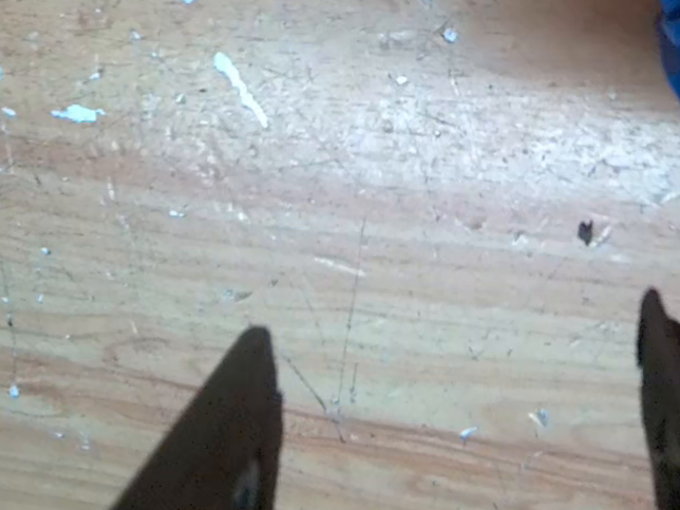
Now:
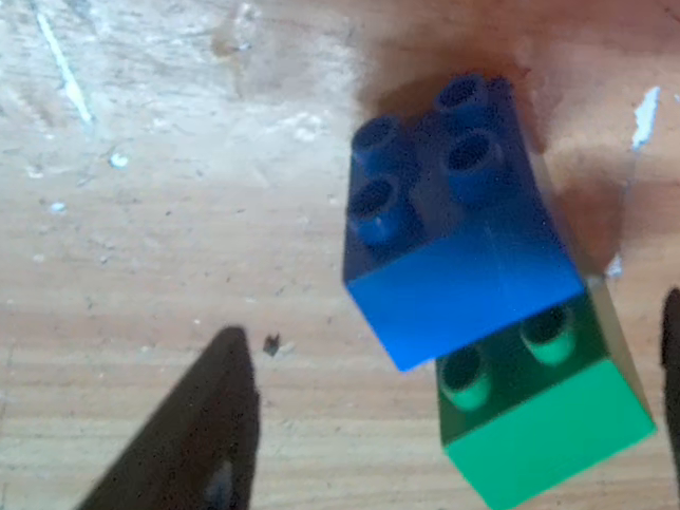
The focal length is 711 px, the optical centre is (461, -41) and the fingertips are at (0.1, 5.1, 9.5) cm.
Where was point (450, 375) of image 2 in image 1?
out of view
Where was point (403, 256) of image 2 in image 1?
out of view
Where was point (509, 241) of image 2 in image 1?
out of view
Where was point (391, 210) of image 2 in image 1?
out of view
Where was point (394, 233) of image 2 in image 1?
out of view
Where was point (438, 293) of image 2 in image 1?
out of view
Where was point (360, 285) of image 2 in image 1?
out of view
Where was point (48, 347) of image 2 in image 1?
[392, 222]
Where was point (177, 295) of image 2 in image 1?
[499, 173]
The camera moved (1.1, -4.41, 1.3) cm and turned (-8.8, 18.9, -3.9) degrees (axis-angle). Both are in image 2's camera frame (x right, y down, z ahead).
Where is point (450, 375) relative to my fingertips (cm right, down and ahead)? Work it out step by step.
In image 1: out of view, so can't triangulate
Estimated depth ≈ 12.3 cm
Right of the camera ≈ -0.2 cm
Down from the camera ≈ 6.7 cm
From the fingertips = (right, down, depth) − fingertips = (-0.2, 6.7, 12.3) − (0.1, 5.1, 9.5) = (-0.3, 1.6, 2.8) cm
Is that point where the fingertips would close? no
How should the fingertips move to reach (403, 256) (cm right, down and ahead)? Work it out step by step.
In image 1: out of view, so can't triangulate
Estimated depth ≈ 10.3 cm
Right of the camera ≈ -0.8 cm
Down from the camera ≈ 4.0 cm
From the fingertips = (right, down, depth) − fingertips = (-0.8, 4.0, 10.3) − (0.1, 5.1, 9.5) = (-0.9, -1.1, 0.8) cm
Is that point where the fingertips would close? maybe
